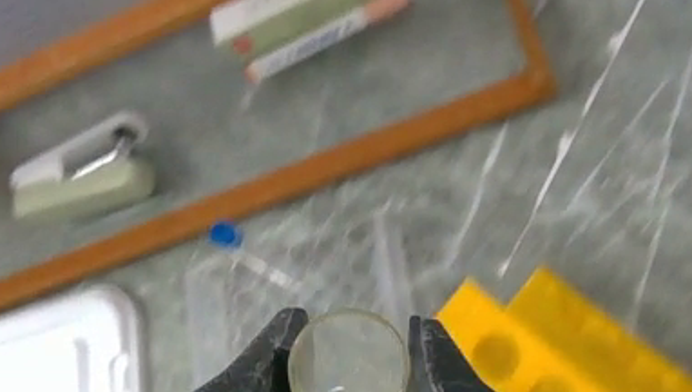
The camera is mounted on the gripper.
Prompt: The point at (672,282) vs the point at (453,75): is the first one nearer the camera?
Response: Yes

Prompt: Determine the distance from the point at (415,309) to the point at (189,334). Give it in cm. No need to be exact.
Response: 16 centimeters

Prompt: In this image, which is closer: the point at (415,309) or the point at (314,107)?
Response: The point at (415,309)

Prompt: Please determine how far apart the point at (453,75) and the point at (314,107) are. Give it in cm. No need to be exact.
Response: 10 centimeters

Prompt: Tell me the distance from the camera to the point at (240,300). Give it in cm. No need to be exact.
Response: 52 centimeters

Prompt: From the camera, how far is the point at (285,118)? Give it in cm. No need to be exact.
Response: 55 centimeters

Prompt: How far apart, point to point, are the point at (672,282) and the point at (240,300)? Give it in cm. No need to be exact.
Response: 27 centimeters

